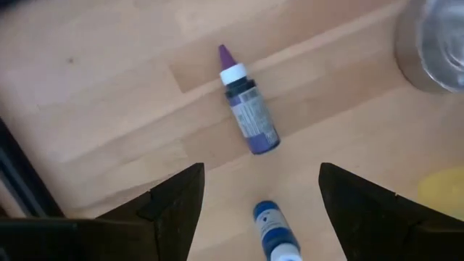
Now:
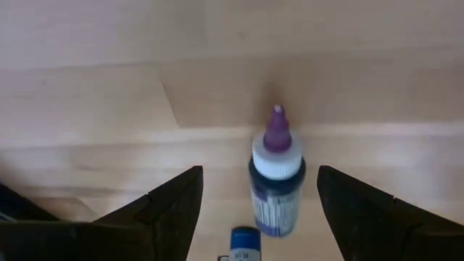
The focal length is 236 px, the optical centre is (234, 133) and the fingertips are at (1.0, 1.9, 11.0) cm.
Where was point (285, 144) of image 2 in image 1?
[233, 63]
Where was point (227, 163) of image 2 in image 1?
[220, 116]
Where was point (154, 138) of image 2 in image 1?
[168, 109]
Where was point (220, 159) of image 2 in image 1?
[215, 113]
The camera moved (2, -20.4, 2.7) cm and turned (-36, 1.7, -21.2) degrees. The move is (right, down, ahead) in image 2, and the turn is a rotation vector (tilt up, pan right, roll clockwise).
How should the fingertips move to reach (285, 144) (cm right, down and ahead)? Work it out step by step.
Match in image 1: (233, 63)
Lens distortion: small
Corrected for the turn = (233, 63) rotated by (36, -1.7, 21.2) degrees = (301, -162)
Shift in y = -162 - 144 = -306 px
Pixels from centre = -162 - 133 = -295 px
Depth = (focal length * move down - pixels from centre * move ahead) / shift = (236 * (-20.4) - (-295) * 2.7) / (-306) = (-4814.4 - (-796.5)) / (-306) = -4017.9 / (-306) = 13.1 cm
Right of the camera = (x - centre x) * depth / focal length = (285 - 234) * 13.1 / 236 = 2.8 cm
Down from the camera = (y - centre y) * depth / focal length = (144 - 133) * 13.1 / 236 = 0.6 cm
Offset = (right, down, depth) - fingertips = (2.8, 0.6, 13.1) - (1.0, 1.9, 11.0) = (1.8, -1.3, 2.1) cm
Between the fingers? no
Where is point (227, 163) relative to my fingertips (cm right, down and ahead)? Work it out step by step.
Match in image 1: (220, 116)
Lens distortion: small
Corrected for the turn = (220, 116) rotated by (36, -1.7, 21.2) degrees = (251, -69)
Shift in y = -69 - 163 = -232 px
Pixels from centre = -69 - 133 = -202 px
Depth = (focal length * move down - pixels from centre * move ahead) / shift = (236 * (-20.4) - (-202) * 2.7) / (-232) = (-4814.4 - (-545.4)) / (-232) = -4269 / (-232) = 18.4 cm
Right of the camera = (x - centre x) * depth / focal length = (227 - 234) * 18.4 / 236 = -0.5 cm
Down from the camera = (y - centre y) * depth / focal length = (163 - 133) * 18.4 / 236 = 2.3 cm
Offset = (right, down, depth) - fingertips = (-0.5, 2.3, 18.4) - (1.0, 1.9, 11.0) = (-1.5, 0.4, 7.4) cm
Between the fingers? no
